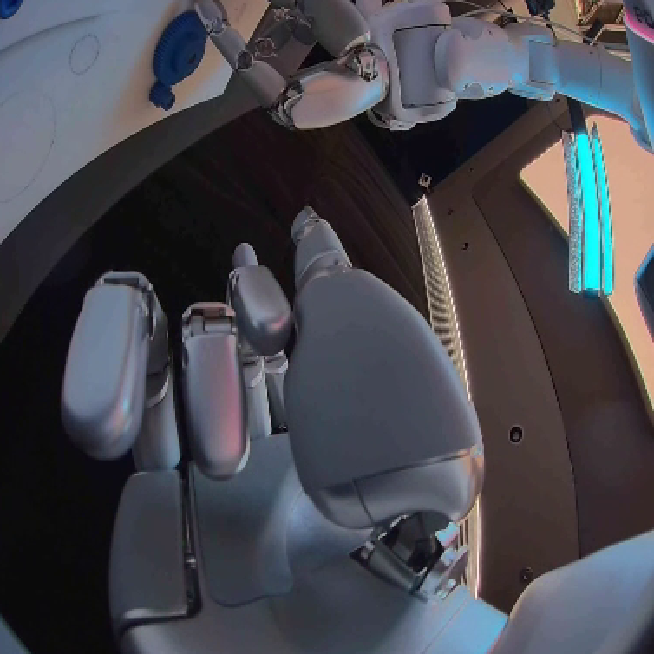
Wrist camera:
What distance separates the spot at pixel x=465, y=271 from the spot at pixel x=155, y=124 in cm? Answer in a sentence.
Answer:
The direct distance between the spot at pixel x=465, y=271 and the spot at pixel x=155, y=124 works out to 253 centimetres.
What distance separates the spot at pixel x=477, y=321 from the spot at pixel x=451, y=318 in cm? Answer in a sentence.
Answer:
The direct distance between the spot at pixel x=477, y=321 and the spot at pixel x=451, y=318 works out to 27 centimetres.
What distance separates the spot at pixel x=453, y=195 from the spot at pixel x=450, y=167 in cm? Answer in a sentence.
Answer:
The direct distance between the spot at pixel x=453, y=195 and the spot at pixel x=450, y=167 works out to 41 centimetres.
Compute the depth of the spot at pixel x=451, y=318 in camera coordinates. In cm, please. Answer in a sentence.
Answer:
The camera sees the spot at pixel x=451, y=318 at a depth of 206 centimetres.
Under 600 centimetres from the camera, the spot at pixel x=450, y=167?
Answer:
Yes.
